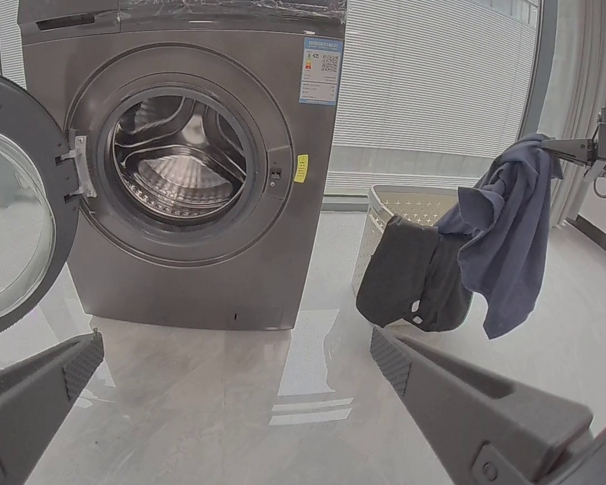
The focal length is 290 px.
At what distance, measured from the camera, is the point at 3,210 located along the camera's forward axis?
28.1cm

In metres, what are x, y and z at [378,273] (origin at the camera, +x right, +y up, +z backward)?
(0.186, -0.078, -0.722)

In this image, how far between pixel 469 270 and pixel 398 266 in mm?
233

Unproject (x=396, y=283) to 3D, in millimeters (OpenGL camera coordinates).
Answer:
(227, -100, -706)

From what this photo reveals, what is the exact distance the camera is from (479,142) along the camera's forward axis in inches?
60.74

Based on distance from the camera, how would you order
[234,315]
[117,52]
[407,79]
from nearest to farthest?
[117,52] → [234,315] → [407,79]

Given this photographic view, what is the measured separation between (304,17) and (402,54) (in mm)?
1052

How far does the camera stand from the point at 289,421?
0.60 metres

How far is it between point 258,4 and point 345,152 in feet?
3.54

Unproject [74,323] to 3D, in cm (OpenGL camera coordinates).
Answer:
(-62.0, -25.9, -64.1)

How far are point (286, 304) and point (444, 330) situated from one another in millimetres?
445

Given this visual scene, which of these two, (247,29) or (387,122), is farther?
(387,122)

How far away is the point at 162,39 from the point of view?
34.2cm

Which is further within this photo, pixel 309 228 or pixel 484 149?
pixel 484 149

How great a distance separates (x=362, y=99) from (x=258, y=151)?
96.5 centimetres

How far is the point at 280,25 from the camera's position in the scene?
14.58 inches

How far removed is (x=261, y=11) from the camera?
34.9cm

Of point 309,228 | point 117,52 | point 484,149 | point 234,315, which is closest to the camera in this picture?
point 117,52

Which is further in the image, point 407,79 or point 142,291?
point 407,79

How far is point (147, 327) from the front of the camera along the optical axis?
2.325ft

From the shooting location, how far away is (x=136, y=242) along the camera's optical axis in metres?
0.56

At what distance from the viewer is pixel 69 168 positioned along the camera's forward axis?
0.39 m

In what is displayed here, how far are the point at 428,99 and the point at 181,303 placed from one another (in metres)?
1.43
